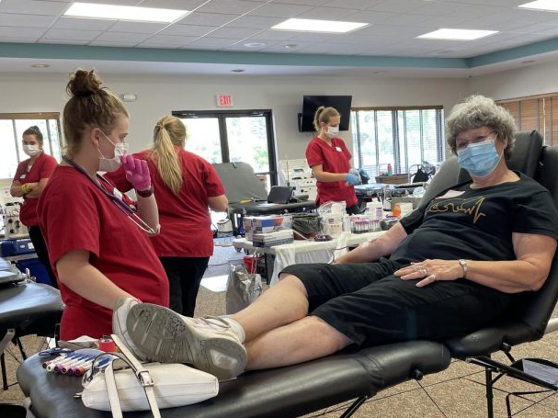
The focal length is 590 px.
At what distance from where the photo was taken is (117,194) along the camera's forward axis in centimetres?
149

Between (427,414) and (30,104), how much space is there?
747 centimetres

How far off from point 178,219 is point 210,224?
155mm

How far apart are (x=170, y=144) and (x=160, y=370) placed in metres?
1.75

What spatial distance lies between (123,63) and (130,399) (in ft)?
24.0

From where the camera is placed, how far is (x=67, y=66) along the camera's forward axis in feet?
25.3

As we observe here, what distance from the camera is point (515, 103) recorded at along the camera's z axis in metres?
10.7

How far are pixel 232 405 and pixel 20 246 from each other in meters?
5.04

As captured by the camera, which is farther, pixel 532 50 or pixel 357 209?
pixel 532 50

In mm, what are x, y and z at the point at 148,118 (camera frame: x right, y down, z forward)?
(-1911, -1320, 8960)

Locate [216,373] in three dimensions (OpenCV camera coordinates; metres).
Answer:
(-0.12, 0.32, 1.14)

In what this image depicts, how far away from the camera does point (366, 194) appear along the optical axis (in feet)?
23.1

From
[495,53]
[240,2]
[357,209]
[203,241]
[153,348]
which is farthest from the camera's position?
[495,53]

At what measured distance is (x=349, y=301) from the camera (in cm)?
140

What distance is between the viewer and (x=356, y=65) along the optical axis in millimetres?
9188

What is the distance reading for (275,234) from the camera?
127 inches

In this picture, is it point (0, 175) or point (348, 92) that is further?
point (348, 92)

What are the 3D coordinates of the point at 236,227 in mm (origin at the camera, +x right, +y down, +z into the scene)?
(-473, 212, 6739)

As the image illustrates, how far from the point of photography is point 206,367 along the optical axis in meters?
1.12

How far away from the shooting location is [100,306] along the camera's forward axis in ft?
4.56

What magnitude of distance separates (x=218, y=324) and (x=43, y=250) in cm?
305

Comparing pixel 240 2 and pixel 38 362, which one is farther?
pixel 240 2

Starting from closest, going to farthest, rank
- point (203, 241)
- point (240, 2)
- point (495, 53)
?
point (203, 241)
point (240, 2)
point (495, 53)
